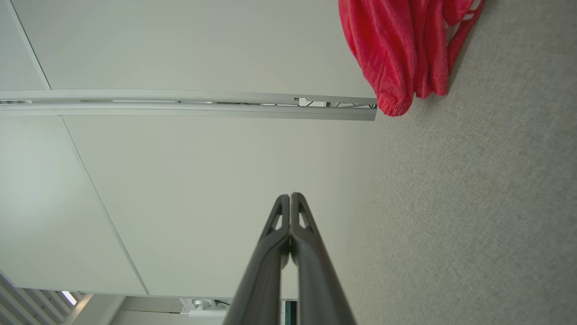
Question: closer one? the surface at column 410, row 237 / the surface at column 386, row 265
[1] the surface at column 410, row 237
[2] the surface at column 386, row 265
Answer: [1] the surface at column 410, row 237

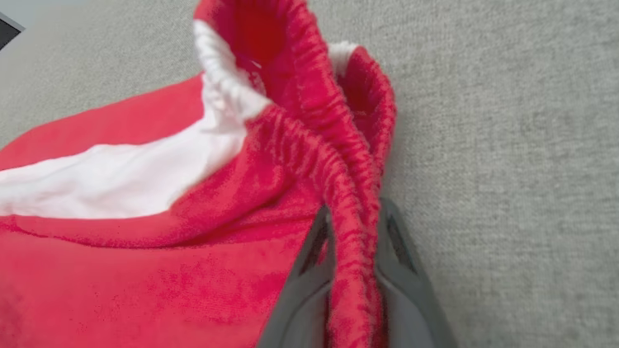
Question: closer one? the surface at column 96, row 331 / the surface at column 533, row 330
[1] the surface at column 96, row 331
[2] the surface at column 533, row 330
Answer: [2] the surface at column 533, row 330

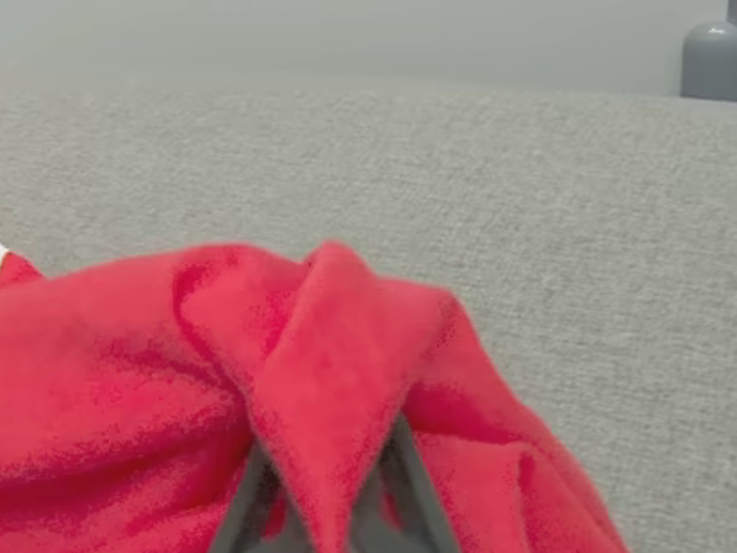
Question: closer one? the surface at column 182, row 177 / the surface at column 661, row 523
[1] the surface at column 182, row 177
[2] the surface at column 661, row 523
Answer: [2] the surface at column 661, row 523

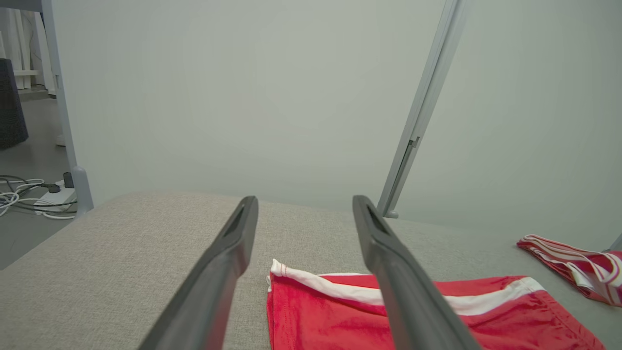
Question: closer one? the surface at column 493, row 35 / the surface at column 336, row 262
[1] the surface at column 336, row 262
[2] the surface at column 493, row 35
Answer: [1] the surface at column 336, row 262

